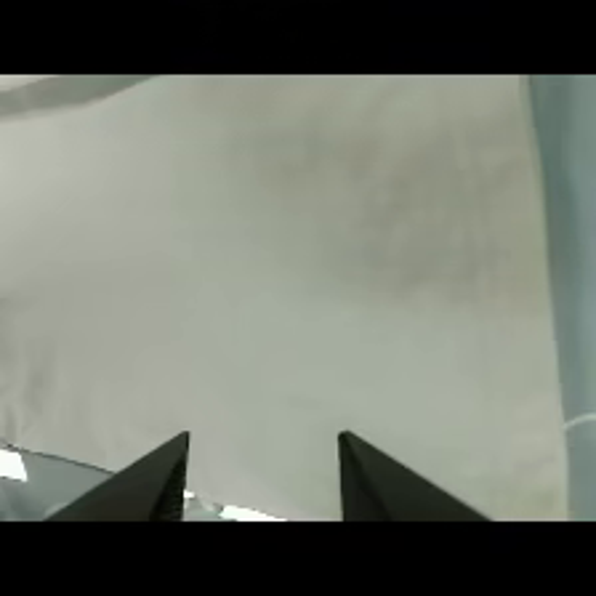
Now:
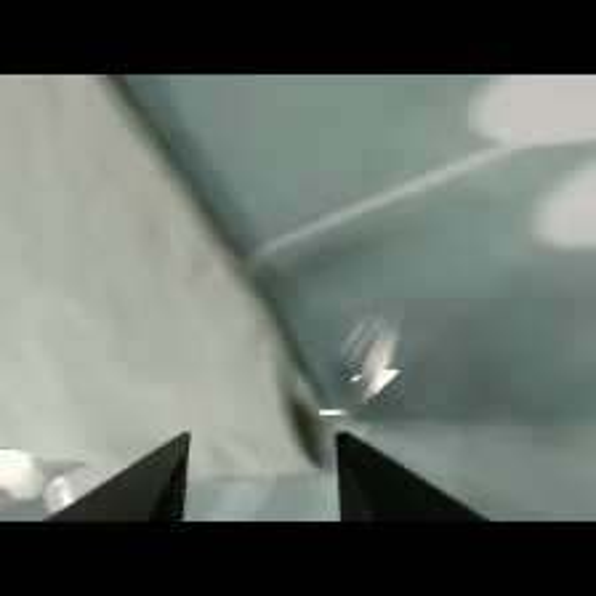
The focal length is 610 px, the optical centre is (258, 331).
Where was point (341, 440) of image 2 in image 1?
on the gripper
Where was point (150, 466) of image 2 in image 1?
on the gripper
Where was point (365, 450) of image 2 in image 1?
on the gripper
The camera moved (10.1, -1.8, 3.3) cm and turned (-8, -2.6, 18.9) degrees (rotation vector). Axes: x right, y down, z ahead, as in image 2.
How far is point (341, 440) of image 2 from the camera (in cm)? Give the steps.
Same point in image 1: it moves with the camera, so can't triangulate
Depth by eye ≈ 18.6 cm
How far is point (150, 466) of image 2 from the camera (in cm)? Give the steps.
Same point in image 1: it moves with the camera, so can't triangulate
Depth by eye ≈ 16.2 cm
